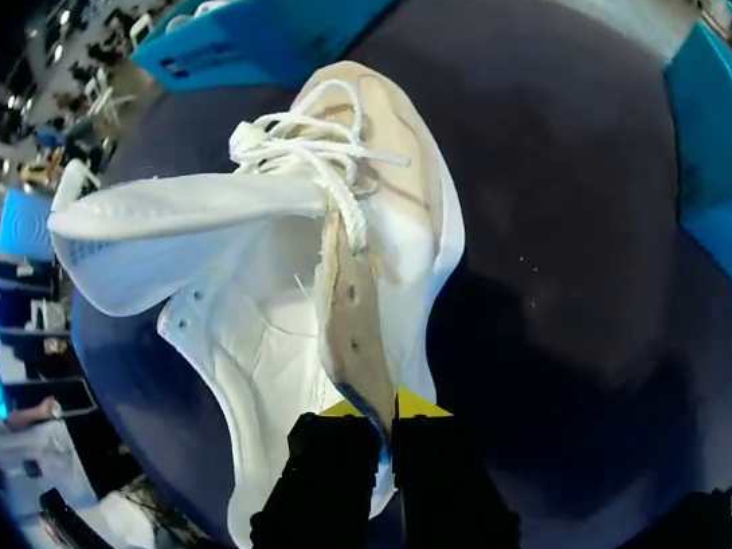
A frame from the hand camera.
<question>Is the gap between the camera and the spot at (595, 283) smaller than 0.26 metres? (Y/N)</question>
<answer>Y.</answer>
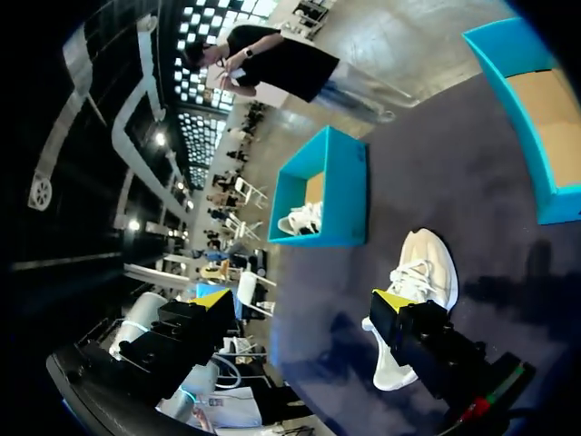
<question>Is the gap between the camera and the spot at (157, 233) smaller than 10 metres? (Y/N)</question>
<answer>Y.</answer>
